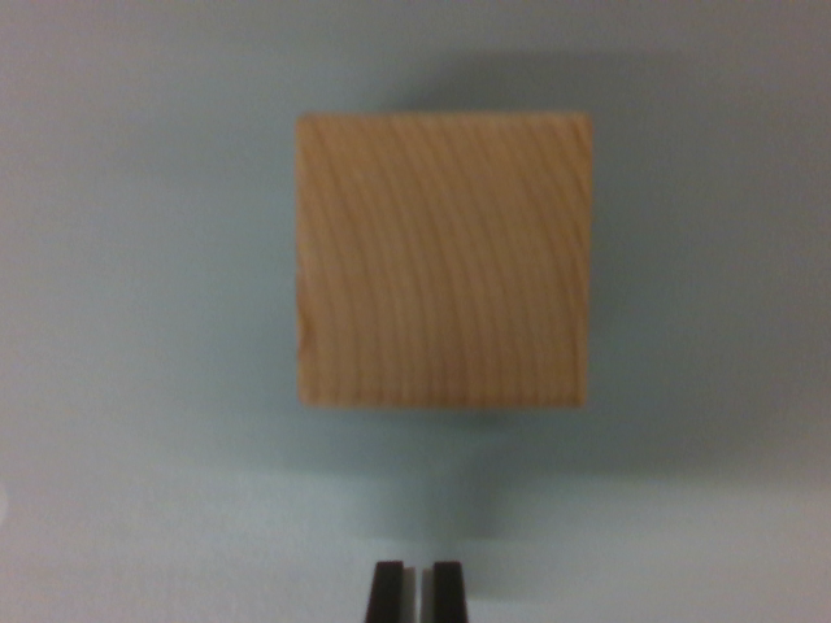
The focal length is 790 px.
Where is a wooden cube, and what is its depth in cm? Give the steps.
Pixel: (443, 223)
Edges: (297, 260), (588, 260)
Size in pixels = 588 − 297 = 291 px
True size ≈ 4.3 cm
Distance from the camera = focal length × true size / size in pixels = 790 × 4.3 / 291 = 11.7 cm
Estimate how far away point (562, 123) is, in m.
0.116
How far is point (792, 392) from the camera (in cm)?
16.3
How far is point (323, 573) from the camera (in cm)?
16.7
